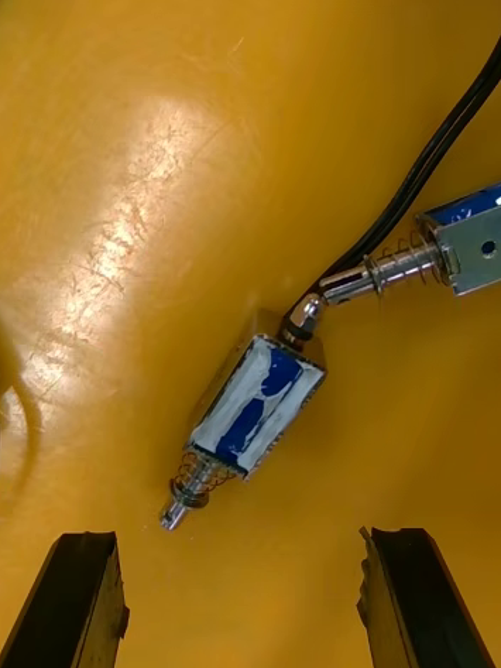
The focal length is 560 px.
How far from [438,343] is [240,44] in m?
0.071

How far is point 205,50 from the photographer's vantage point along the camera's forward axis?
0.099 meters

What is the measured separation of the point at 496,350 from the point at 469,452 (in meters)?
0.024

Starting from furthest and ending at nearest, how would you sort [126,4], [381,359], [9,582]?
[9,582], [381,359], [126,4]

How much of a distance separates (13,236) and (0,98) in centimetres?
2.7

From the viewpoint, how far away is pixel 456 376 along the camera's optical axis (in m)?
0.119

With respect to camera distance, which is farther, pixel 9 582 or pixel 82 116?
pixel 9 582

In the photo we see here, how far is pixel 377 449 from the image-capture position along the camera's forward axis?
4.91 inches

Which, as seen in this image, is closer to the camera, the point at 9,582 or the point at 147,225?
the point at 147,225

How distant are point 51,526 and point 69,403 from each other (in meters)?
0.032

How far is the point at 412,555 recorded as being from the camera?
9.5cm

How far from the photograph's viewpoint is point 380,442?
0.407ft

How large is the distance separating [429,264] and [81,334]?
0.072 m

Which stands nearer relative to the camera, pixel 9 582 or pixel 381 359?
pixel 381 359

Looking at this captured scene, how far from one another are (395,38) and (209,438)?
0.083m

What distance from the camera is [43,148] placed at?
10.6 centimetres

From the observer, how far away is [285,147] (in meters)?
0.104

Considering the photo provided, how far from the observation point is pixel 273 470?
127 millimetres

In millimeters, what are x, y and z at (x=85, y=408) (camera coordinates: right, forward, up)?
(-36, 123, -16)

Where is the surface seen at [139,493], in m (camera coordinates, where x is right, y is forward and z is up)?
(-0.025, 0.130, -0.036)

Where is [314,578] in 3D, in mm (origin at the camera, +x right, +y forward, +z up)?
(15, 136, -58)

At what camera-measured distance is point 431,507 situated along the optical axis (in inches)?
5.08

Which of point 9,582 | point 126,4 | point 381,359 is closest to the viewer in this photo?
point 126,4
